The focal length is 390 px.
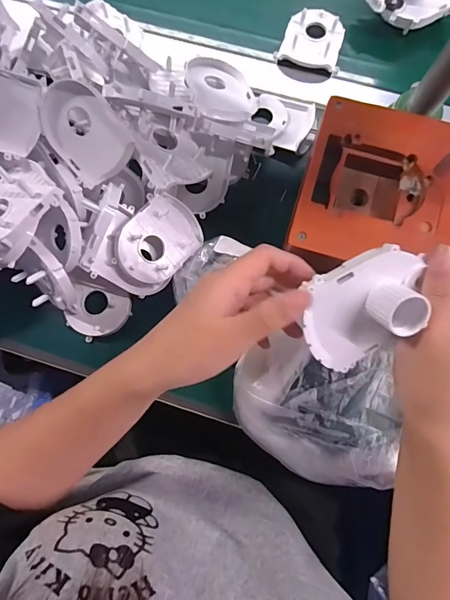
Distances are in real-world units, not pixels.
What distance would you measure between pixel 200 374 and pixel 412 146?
10.75 inches

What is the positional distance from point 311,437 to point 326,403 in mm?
40

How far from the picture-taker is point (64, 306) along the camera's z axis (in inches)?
13.66

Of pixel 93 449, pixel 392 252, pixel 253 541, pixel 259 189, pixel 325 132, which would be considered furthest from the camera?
pixel 259 189

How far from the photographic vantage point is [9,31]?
420mm

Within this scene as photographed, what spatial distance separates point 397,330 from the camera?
240 mm

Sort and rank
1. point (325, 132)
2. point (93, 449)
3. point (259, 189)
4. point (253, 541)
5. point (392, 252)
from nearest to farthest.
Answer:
point (392, 252), point (93, 449), point (253, 541), point (325, 132), point (259, 189)

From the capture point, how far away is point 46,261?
0.324 metres

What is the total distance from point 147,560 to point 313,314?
0.609 ft

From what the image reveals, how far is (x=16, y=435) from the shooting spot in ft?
0.951

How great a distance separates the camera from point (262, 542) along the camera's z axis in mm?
309

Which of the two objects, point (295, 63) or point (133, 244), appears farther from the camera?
point (295, 63)

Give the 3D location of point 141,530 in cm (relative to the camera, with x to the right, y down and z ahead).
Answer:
(-5.7, 15.7, 26.6)

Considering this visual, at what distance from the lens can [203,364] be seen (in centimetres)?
24.8

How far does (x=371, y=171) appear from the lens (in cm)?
36.7

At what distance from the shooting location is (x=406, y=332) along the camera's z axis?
24.2 cm

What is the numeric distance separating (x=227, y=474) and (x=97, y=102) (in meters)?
0.370

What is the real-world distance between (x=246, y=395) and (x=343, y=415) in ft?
0.317

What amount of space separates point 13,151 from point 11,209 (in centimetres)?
5.6

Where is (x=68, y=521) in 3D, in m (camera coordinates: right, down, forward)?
(-0.103, 0.146, 0.255)

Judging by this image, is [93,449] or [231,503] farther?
[231,503]

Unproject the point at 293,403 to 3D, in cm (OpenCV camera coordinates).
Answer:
(6.0, 9.2, 35.3)
